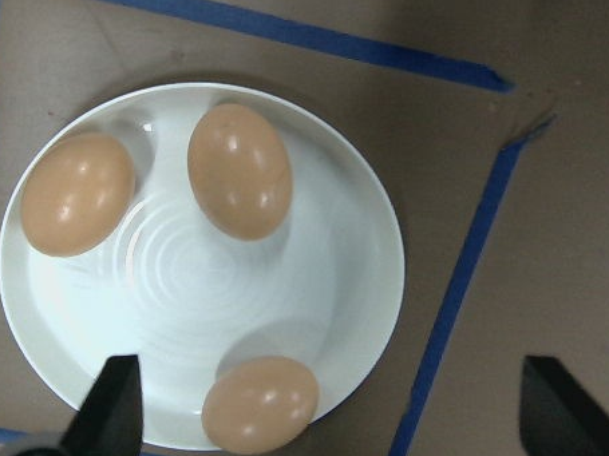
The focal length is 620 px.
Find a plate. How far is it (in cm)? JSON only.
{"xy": [169, 310], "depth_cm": 30.5}
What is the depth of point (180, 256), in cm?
29.6
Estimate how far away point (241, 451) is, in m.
0.29
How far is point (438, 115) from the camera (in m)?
0.28
